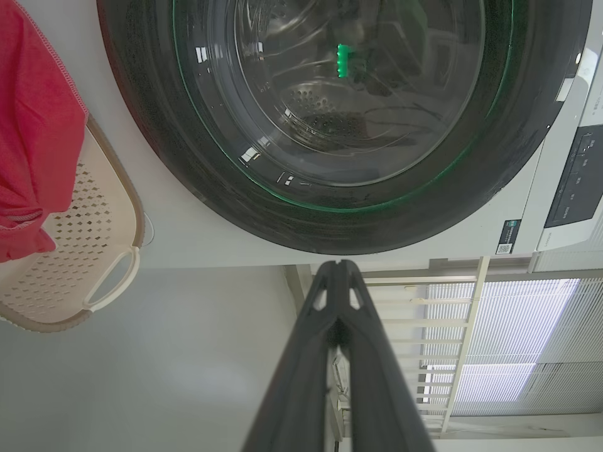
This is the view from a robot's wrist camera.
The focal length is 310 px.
Camera distance of the red clothes at pixel (4, 137)? Roughly 330 millimeters.
How far do you reckon the red clothes at pixel (4, 137) is from point (184, 112)? Estimated: 177 millimeters.
What's the distance to the control panel at pixel (589, 172) from the camera position? The control panel at pixel (589, 172) sits about 372 millimeters away.
Compare the depth of the basket at pixel (93, 250) and point (9, 101). Which is farther? I'd go with the basket at pixel (93, 250).
How much distance lies between the control panel at pixel (589, 172) and the basket at pixel (93, 250), point to point? About 705 millimeters, straight-line.
Tell me how far it is between point (33, 313) and point (7, 193). ~144 millimeters
